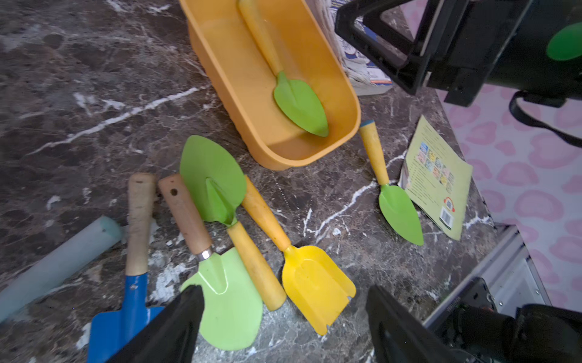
The horizontal direction the rounded orange plastic storage box @ 282,145 must move in the image to reach the shovel @ 397,207 is right.
Looking at the gripper, you'd find the green trowel @ 233,304 off to the left in this shot.
The depth of the shovel @ 397,207 relative to the green trowel @ 233,304, from the camera's perspective: farther.
Vertical direction of the rounded orange plastic storage box @ 282,145 from the green trowel @ 233,304 in the frame: up
